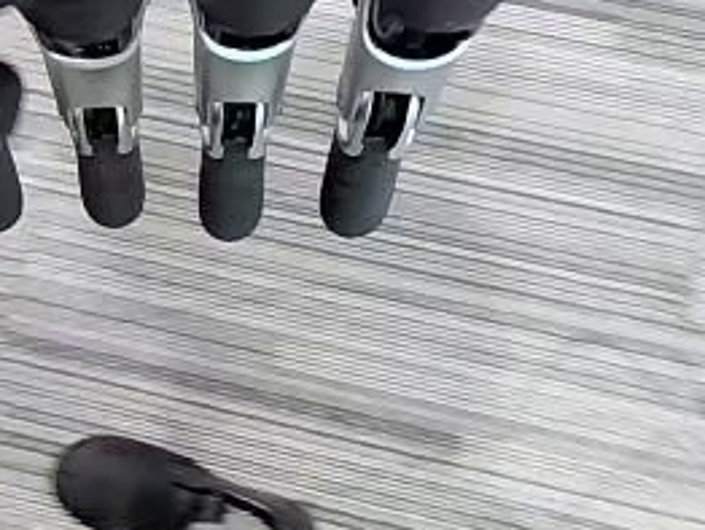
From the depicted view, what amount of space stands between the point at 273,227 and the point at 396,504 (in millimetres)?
212

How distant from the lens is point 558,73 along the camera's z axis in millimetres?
662

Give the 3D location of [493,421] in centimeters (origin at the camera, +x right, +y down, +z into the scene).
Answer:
(9.4, 10.9, 61.1)

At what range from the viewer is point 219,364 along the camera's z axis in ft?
1.921

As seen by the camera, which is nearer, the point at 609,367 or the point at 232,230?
the point at 232,230

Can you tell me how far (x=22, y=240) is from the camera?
1.893 ft

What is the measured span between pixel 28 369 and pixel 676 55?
20.10 inches

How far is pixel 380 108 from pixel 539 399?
0.499 meters

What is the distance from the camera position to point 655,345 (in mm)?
639

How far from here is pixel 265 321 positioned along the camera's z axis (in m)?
0.596

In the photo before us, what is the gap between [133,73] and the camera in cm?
14.9

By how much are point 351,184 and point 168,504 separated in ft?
1.423

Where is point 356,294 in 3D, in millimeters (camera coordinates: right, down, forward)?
(1, 21, 610)

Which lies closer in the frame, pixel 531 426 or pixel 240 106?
pixel 240 106

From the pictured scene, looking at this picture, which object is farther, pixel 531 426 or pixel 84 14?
pixel 531 426

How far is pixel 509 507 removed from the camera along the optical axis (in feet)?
1.976

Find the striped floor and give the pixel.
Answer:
(639, 356)

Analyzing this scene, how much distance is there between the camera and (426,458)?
59.9cm
